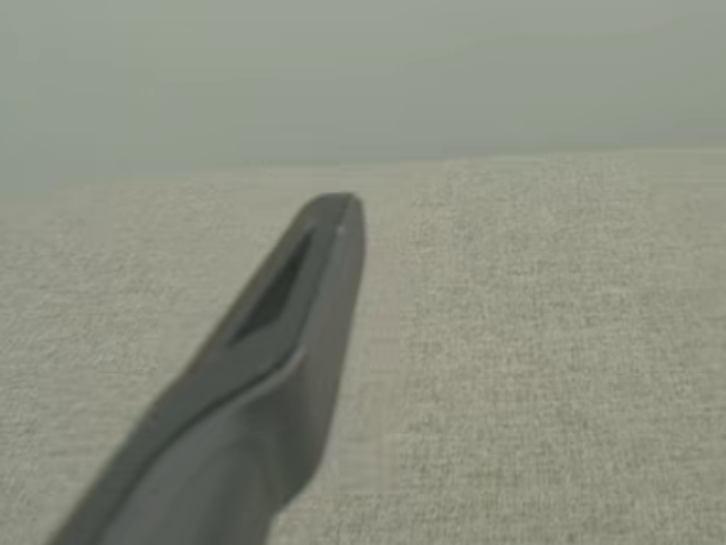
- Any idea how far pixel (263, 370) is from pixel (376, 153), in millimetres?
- about 674 millimetres
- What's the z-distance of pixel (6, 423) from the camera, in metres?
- about 0.305 metres
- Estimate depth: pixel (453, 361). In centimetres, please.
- about 29.0 centimetres
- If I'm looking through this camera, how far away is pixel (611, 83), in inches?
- about 27.1 inches
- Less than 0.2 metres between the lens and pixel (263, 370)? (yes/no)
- yes
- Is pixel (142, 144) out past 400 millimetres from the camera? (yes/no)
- yes
